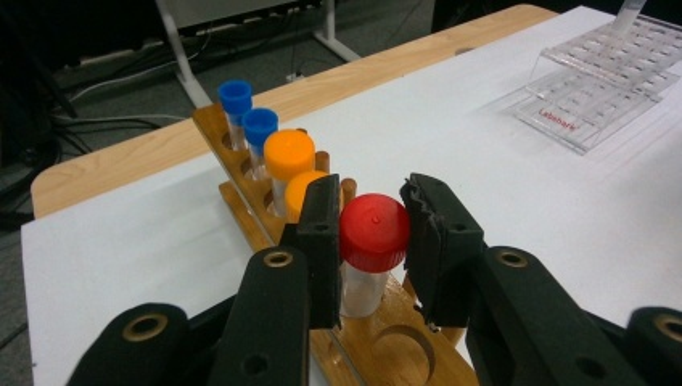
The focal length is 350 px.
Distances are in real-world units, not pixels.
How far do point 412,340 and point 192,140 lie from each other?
33.1 centimetres

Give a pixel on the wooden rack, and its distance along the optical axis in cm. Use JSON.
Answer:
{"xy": [402, 354], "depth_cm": 12.6}

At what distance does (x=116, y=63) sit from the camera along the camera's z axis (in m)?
1.729

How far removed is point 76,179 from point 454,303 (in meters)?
0.387

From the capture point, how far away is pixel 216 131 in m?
0.216

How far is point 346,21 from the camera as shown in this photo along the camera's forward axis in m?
2.081

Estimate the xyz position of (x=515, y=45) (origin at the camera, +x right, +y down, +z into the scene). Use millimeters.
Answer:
(243, -206, 483)

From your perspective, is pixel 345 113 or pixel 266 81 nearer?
pixel 345 113

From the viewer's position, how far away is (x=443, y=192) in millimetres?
90

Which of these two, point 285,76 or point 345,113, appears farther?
point 285,76

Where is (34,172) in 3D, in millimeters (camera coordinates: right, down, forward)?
(-1049, -71, 1186)

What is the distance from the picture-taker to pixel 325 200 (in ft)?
0.295

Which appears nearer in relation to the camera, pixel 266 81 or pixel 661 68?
pixel 661 68

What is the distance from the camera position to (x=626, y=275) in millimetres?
242

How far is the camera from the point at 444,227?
0.074 m

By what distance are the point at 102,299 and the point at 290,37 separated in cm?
193.4

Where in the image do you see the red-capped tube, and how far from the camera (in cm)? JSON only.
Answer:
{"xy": [372, 234], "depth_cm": 8.8}

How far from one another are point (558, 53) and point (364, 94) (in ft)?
0.633

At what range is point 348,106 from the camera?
38.4cm
